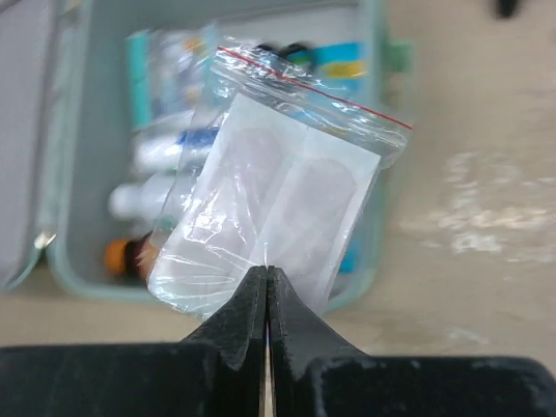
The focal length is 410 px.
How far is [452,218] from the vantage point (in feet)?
0.967

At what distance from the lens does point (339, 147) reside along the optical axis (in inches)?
6.42

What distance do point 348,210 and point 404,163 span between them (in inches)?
6.76

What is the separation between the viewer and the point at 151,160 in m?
0.320

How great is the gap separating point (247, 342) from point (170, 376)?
0.162ft

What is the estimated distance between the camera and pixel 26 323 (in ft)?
1.259

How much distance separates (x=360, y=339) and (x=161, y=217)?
174mm

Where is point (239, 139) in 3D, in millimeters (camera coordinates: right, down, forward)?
(-16, -28, 166)

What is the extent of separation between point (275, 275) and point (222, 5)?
0.294m

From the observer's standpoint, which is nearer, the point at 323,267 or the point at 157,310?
the point at 323,267

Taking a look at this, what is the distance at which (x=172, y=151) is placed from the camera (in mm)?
315

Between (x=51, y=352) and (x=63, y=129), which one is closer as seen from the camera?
(x=51, y=352)

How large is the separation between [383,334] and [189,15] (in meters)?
0.308

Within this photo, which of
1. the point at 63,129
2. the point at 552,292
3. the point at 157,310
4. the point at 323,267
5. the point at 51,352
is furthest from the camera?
the point at 157,310

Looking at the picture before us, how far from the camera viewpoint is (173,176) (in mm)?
310

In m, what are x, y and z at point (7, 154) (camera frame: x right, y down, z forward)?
(-0.216, -0.044, 0.322)

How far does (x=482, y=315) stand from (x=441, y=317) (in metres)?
0.027

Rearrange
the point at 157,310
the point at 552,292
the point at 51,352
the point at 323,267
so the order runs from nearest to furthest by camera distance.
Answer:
1. the point at 51,352
2. the point at 323,267
3. the point at 552,292
4. the point at 157,310

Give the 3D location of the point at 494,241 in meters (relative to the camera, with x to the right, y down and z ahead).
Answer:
(0.151, 0.023, 0.284)

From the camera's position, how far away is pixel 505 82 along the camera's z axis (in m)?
0.300

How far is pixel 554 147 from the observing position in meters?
0.284

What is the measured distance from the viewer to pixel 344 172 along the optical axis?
0.160m
